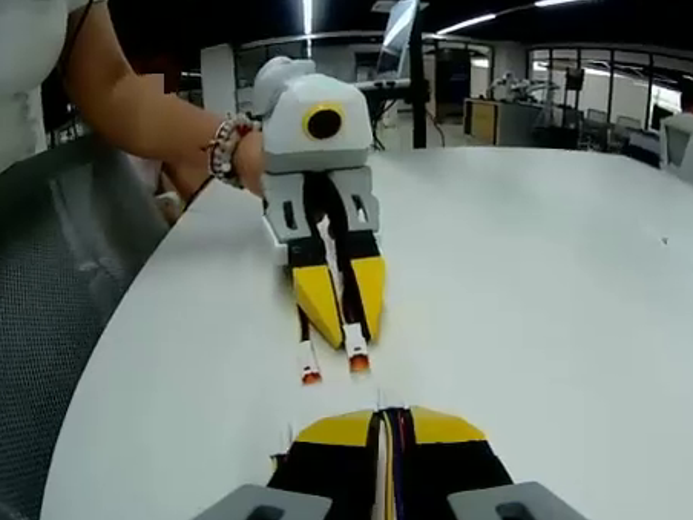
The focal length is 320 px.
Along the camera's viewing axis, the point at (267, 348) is 19.0 cm out.
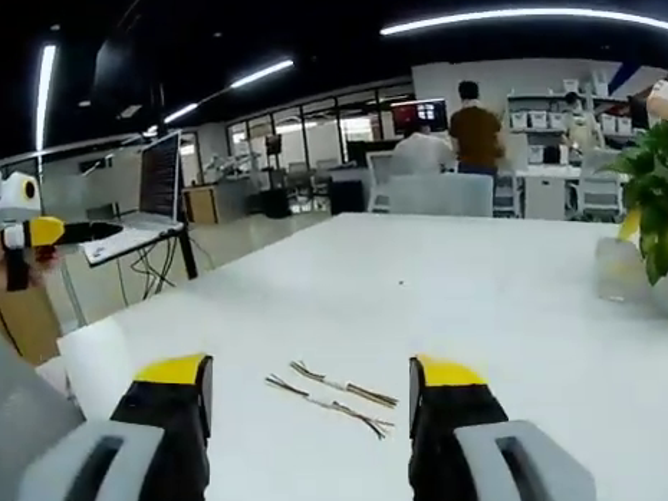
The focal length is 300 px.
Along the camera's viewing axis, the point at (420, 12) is 295.1 cm out.
